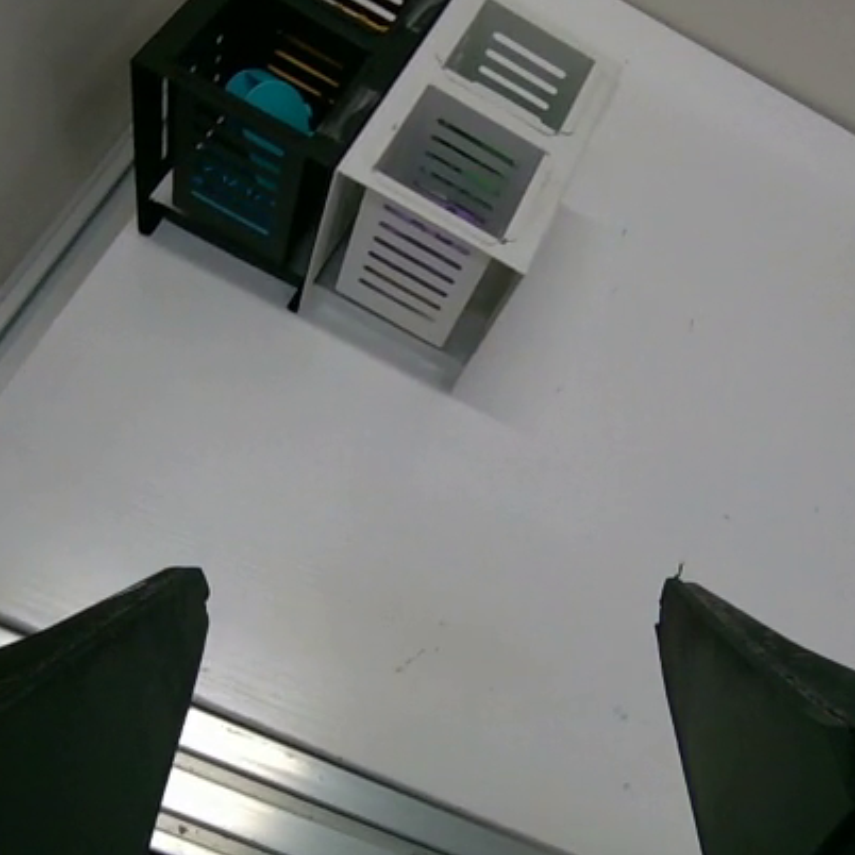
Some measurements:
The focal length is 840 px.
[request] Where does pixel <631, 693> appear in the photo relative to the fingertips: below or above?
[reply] Pixel <631, 693> appears below the fingertips in the photo.
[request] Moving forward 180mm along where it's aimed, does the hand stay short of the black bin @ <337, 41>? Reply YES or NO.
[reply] YES
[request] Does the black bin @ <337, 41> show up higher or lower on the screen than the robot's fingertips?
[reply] In the photo, the black bin @ <337, 41> appears higher than the robot's fingertips.
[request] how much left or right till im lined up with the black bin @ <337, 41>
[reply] Probably 0.064m to the left.
